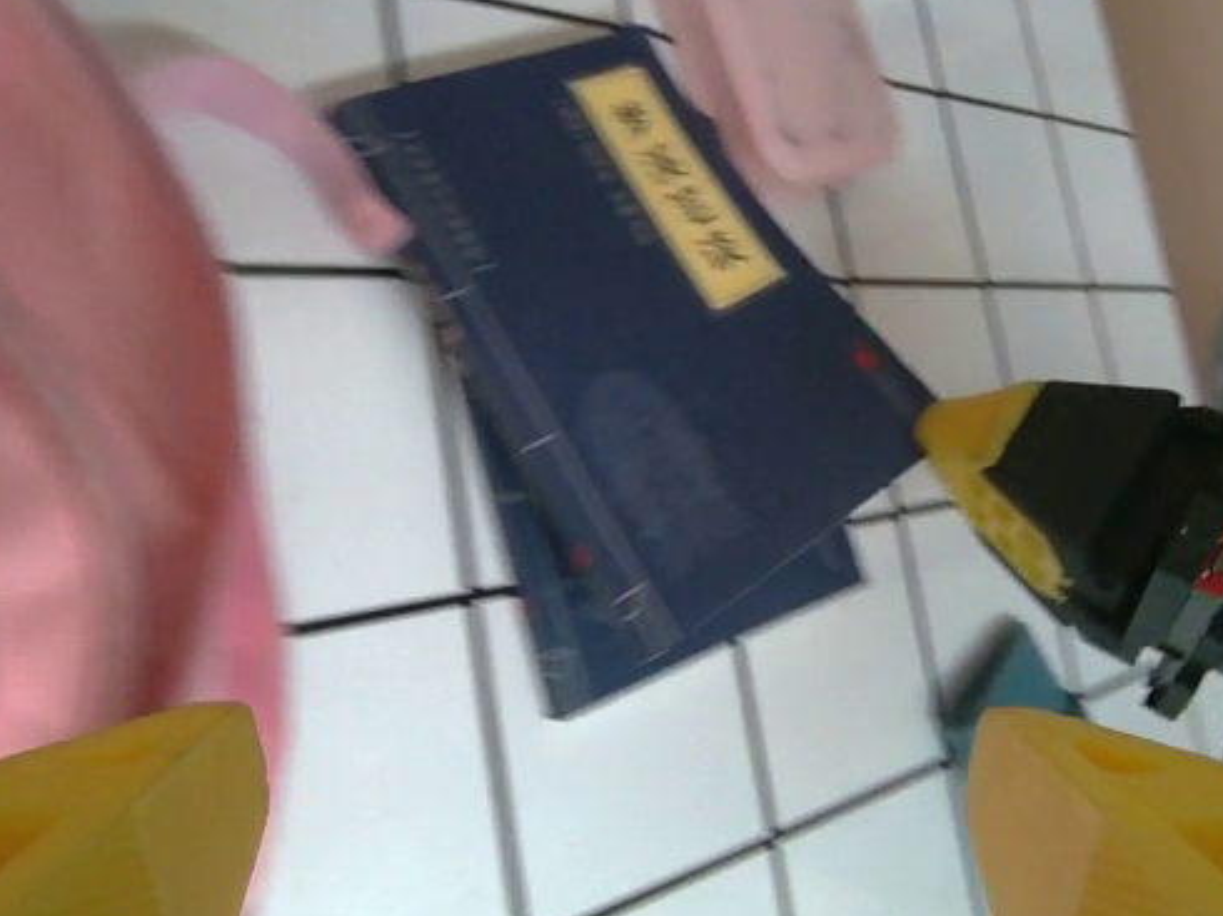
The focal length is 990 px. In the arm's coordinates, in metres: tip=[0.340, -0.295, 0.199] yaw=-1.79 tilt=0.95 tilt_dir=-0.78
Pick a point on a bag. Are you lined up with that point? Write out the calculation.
Bag: pixel (51, 280)
Spot straight below the gripper: (160, 716)
Error right in the picture ≈ -0.043 m
Error up in the picture ≈ 0.084 m
Picture right, in the arm's axes = (cos(yaw), sin(yaw)) = (cos(-1.79), sin(-1.79)) = (-0.217, -0.976)
Picture up, in the arm's axes = (-sin(yaw), cos(yaw)) = (0.976, -0.217)
Move = error right × picture right + error up × picture up = -0.043 × (-0.217, -0.976) + 0.084 × (0.976, -0.217) = (0.091, 0.024) m
New position = tip + move = (0.340, -0.295) + (0.091, 0.024) = (0.431, -0.271) m
Length of the move = √(0.091² + 0.024²) = 0.094 m
Lined up (within 0.02 m)? 0.094 ≥ 0.02, so no
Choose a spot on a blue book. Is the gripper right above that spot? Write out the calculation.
Blue book: pixel (690, 398)
Spot straight below the gripper: (160, 716)
Error right in the picture ≈ 0.134 m
Error up in the picture ≈ 0.093 m
Picture right, in the arm's axes = (cos(yaw), sin(yaw)) = (cos(-1.79), sin(-1.79)) = (-0.217, -0.976)
Picture up, in the arm's axes = (-sin(yaw), cos(yaw)) = (0.976, -0.217)
Move = error right × picture right + error up × picture up = 0.134 × (-0.217, -0.976) + 0.093 × (0.976, -0.217) = (0.062, -0.151) m
New position = tip + move = (0.340, -0.295) + (0.062, -0.151) = (0.402, -0.446) m
Length of the move = √(0.062² + (-0.151)²) = 0.163 m
Lined up (within 0.02 m)? 0.163 ≥ 0.02, so no
